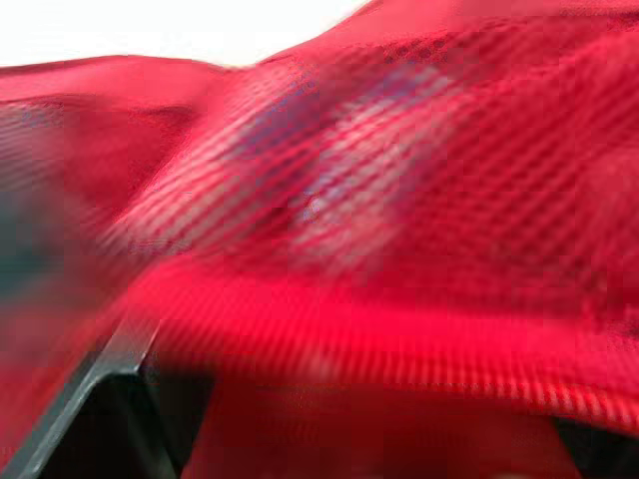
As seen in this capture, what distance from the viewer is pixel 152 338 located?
2.25 inches

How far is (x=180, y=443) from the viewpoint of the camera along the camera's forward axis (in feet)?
0.22

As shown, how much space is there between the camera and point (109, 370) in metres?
0.06

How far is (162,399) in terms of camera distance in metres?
0.06

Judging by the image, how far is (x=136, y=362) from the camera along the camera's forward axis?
0.06 meters

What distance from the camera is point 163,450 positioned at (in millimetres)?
64

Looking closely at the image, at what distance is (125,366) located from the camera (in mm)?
56
